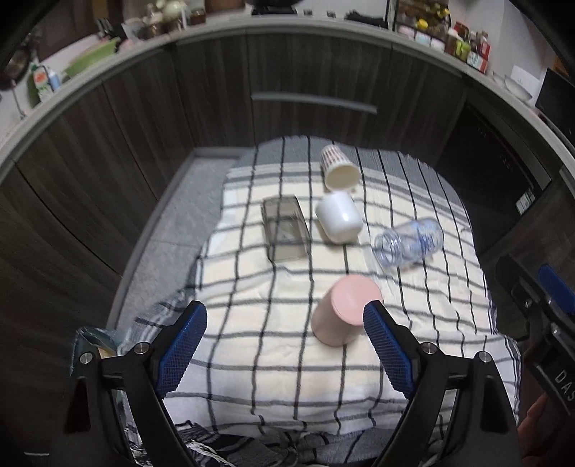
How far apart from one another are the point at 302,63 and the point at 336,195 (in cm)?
76.0

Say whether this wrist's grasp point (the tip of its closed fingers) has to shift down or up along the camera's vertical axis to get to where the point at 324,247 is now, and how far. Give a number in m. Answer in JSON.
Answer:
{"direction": "up", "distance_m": 0.028}

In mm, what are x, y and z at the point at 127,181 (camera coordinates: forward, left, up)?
(680, 620, 245)

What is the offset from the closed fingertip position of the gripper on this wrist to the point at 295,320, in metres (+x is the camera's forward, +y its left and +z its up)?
(0.170, -0.015, -0.074)

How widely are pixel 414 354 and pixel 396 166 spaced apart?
54.4cm

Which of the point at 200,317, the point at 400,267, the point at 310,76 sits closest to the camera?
the point at 200,317

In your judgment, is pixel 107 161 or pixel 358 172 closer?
pixel 358 172

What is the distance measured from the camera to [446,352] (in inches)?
10.24

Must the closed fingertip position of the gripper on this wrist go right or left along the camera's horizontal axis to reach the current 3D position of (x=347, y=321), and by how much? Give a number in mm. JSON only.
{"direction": "right", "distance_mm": 61}

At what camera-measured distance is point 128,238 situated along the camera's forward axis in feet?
2.470

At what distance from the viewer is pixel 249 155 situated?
0.496 meters

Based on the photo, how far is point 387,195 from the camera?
1.430 feet

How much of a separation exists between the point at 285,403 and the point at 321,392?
2.01 inches

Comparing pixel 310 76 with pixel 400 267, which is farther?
pixel 310 76

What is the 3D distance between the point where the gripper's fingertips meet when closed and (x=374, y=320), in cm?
5.6

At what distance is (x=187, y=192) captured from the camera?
42.94 inches

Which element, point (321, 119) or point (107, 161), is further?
point (321, 119)

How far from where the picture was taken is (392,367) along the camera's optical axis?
70 millimetres

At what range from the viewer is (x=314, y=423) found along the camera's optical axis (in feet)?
0.719

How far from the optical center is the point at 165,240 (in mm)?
935

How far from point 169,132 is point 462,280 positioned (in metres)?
1.230

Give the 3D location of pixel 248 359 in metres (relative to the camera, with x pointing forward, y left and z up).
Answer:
(0.269, 0.050, -0.158)

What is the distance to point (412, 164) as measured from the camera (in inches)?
19.71

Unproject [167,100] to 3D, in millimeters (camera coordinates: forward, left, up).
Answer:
(769, 555, 677)

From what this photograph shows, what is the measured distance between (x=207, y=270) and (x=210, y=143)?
1036 millimetres

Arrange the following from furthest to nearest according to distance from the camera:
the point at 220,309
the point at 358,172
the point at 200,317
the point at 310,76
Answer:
1. the point at 310,76
2. the point at 358,172
3. the point at 220,309
4. the point at 200,317

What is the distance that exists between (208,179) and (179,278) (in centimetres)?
58.3
